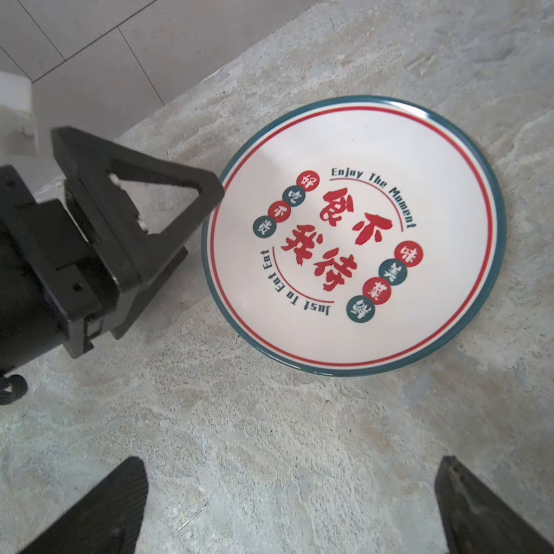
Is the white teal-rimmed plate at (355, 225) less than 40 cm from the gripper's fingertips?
yes

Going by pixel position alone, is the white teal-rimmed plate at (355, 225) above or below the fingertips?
above

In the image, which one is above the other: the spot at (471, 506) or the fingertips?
the fingertips

